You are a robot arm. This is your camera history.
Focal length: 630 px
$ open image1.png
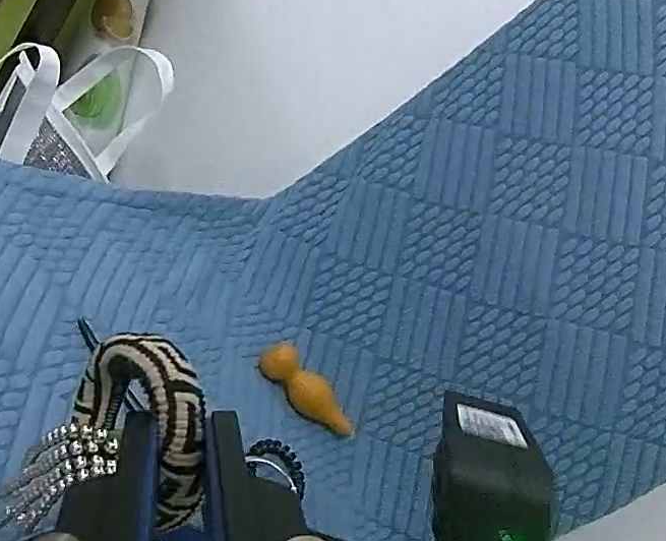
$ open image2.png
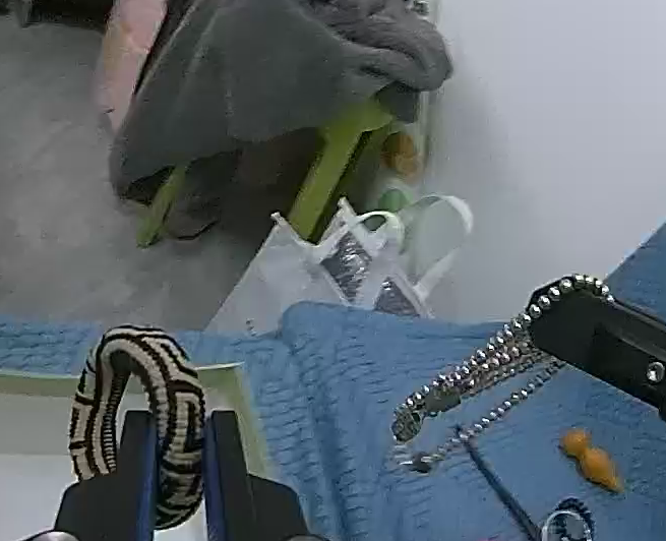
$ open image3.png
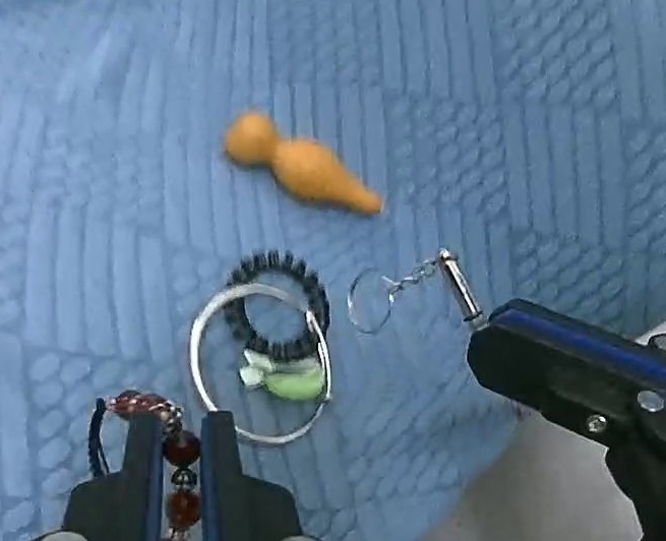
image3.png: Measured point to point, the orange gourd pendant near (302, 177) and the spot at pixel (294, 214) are two centimetres apart.
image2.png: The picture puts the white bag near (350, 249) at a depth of eighty-nine centimetres.
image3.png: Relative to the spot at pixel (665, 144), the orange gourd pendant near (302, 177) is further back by five centimetres.
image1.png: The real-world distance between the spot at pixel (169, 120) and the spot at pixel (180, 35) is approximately twelve centimetres.
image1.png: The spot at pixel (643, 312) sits thirty-nine centimetres from the camera.
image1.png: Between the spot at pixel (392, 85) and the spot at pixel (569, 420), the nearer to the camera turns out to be the spot at pixel (569, 420).
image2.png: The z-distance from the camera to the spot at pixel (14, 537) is twenty-nine centimetres.
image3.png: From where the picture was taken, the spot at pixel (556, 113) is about twenty-eight centimetres away.
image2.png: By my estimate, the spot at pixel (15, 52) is one hundred twenty-nine centimetres from the camera.
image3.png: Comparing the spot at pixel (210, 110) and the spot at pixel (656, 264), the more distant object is the spot at pixel (210, 110).
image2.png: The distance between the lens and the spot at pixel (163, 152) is ninety-four centimetres.
